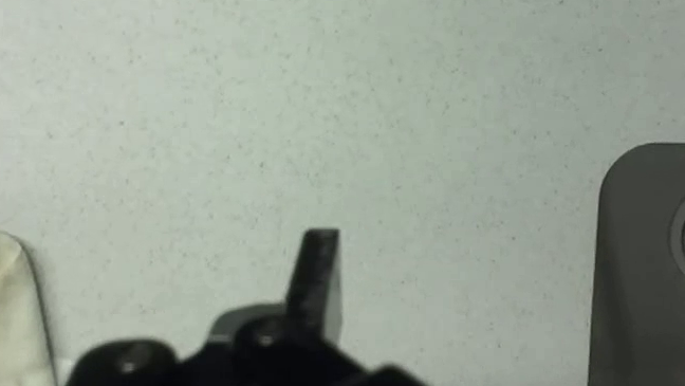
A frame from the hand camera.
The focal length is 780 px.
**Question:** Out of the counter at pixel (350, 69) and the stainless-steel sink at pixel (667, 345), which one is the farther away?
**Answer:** stainless-steel sink

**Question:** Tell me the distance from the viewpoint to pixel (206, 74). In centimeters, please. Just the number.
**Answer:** 57.4

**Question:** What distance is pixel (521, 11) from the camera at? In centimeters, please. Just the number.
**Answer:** 56.8

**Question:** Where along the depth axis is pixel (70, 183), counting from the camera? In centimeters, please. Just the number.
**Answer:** 58.4

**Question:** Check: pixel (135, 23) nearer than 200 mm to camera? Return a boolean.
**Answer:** False

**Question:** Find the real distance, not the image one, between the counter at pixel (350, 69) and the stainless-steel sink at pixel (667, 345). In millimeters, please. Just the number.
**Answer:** 368

